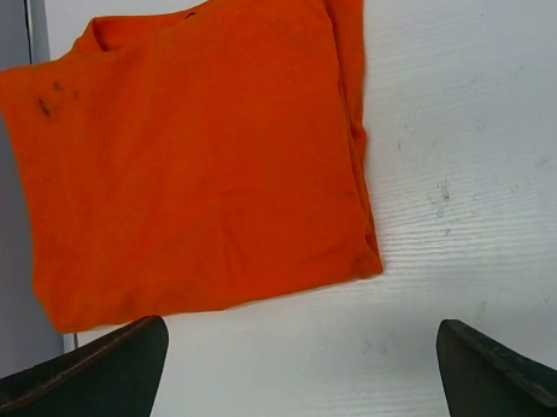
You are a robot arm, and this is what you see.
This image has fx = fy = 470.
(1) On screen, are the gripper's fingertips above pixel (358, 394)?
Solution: yes
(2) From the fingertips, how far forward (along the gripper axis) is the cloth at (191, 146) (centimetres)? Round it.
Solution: 19 centimetres
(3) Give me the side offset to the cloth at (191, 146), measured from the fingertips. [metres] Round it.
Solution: left by 0.08 metres
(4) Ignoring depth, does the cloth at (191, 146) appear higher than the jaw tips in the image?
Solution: yes
